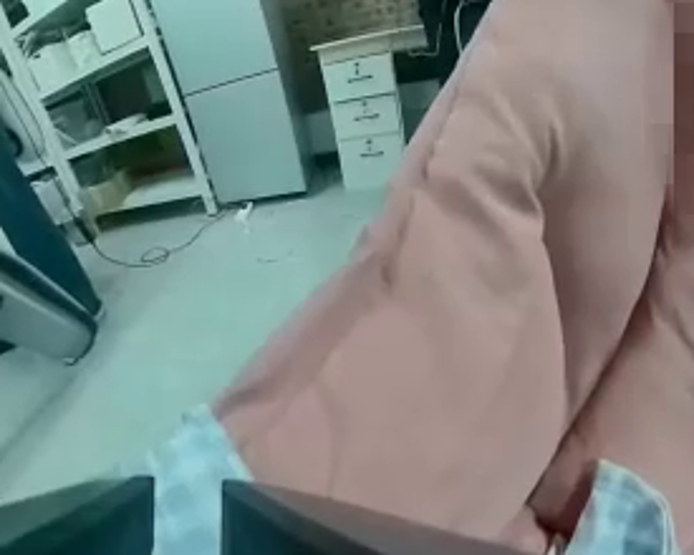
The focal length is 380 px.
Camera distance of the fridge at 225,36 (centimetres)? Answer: Somewhere near 156.2 cm.
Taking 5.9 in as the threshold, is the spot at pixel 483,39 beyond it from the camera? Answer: yes
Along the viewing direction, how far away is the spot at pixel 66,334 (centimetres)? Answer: The spot at pixel 66,334 sits about 18.3 cm away.
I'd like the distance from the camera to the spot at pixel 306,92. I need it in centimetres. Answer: Approximately 218.6 cm.
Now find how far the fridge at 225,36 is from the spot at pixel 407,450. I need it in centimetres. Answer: Somewhere around 192.3 cm.
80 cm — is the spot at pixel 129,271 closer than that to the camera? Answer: no
